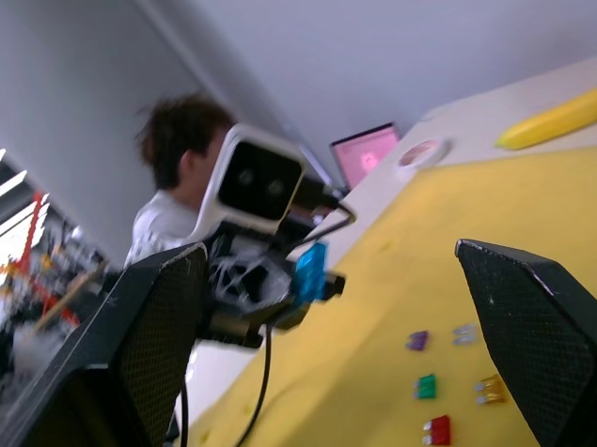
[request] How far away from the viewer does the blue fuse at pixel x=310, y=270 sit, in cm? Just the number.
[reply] 17.9
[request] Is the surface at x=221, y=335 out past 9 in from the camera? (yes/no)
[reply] No.
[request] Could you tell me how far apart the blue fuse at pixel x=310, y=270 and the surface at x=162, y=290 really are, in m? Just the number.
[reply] 0.112
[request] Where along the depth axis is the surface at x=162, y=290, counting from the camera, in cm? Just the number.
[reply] 7.2
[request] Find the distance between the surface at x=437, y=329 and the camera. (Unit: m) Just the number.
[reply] 0.309
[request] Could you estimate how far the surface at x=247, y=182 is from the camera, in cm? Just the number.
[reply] 19.8
